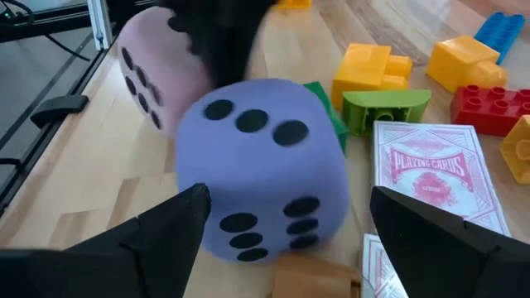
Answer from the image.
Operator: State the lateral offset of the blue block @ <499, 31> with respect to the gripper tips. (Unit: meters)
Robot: right 0.225 meters
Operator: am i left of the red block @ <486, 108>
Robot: yes
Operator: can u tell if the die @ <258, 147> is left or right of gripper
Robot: left
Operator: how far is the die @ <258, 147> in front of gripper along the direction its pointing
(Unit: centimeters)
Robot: 1.5 centimeters
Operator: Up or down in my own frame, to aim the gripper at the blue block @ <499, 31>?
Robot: up
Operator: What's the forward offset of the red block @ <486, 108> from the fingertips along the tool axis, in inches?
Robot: 3.9 inches
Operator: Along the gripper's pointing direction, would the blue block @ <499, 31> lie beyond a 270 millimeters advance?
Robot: no
